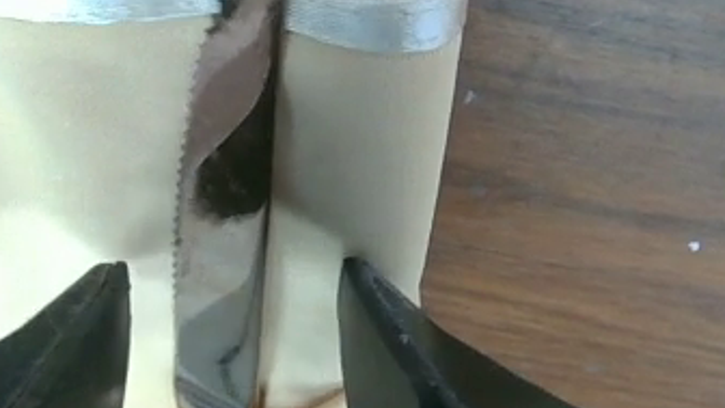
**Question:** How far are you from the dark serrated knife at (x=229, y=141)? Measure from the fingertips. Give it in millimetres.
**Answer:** 28 mm

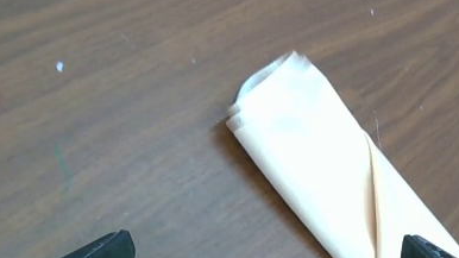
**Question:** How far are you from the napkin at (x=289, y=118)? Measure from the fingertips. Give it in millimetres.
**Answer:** 183 mm

